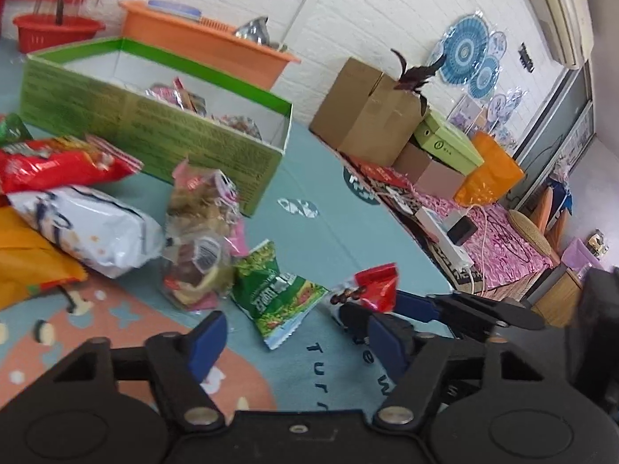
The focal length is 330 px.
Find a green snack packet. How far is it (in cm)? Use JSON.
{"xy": [276, 293], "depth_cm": 19.9}
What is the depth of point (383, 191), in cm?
80.1
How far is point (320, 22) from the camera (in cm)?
69.3
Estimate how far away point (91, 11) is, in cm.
42.5
